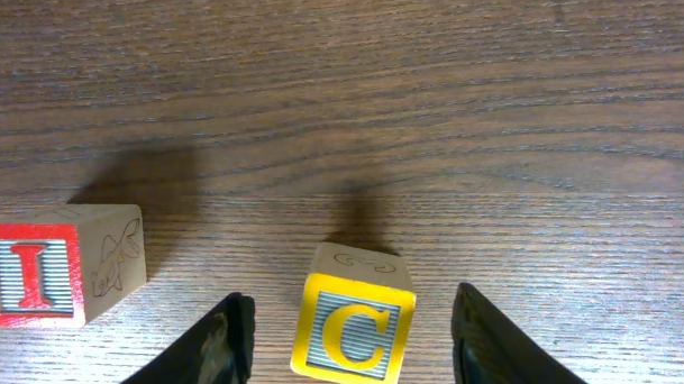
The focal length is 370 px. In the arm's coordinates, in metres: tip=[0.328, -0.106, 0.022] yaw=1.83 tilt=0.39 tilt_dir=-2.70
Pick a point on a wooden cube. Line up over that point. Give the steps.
Wooden cube: pixel (358, 295)
Where the gripper would land: (337, 311)
Error right in the image ~ 0.005 m
Error up in the image ~ 0.004 m
Image right, in the arm's axes = (cos(yaw), sin(yaw)) = (cos(1.83), sin(1.83)) = (-0.256, 0.967)
Image up, in the arm's axes = (-sin(yaw), cos(yaw)) = (-0.967, -0.256)
Move = error right * image right + error up * image up = 0.005 * (-0.256, 0.967) + 0.004 * (-0.967, -0.256) = (-0.005, 0.004) m
Goal = tip + move = (0.328, -0.106) + (-0.005, 0.004) = (0.323, -0.102) m
Length of the move = sqrt((-0.005)**2 + 0.004**2) = 0.006 m
Lined up already (within 0.02 m)? 0.006 < 0.02, so yes
